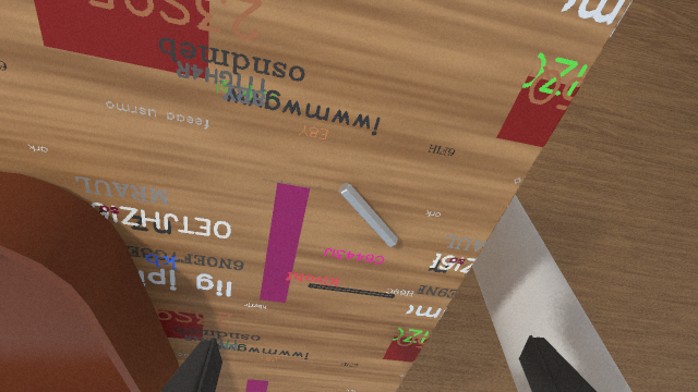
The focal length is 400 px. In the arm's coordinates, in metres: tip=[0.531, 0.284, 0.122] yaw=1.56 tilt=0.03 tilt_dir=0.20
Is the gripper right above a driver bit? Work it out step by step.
Driver bit: pixel (368, 213)
Spot straight below the gripper: (359, 188)
Gap right in the picture ≈ 0.003 m
Gap up in the picture ≈ -0.010 m
Picture right, in the arm's axes = (cos(yaw), sin(yaw)) = (cos(1.56), sin(1.56)) = (0.011, 1.000)
Picture up, in the arm's axes = (-sin(yaw), cos(yaw)) = (-1.000, 0.011)
Move = gap right × picture right + gap up × picture up = 0.003 × (0.011, 1.000) + (-0.010) × (-1.000, 0.011) = (0.010, 0.003) m
New position = tip + move = (0.531, 0.284) + (0.010, 0.003) = (0.541, 0.287) m
Length of the move = √(0.010² + 0.003²) = 0.010 m
Lined up (within 0.02 m)? 0.010 < 0.02, so yes
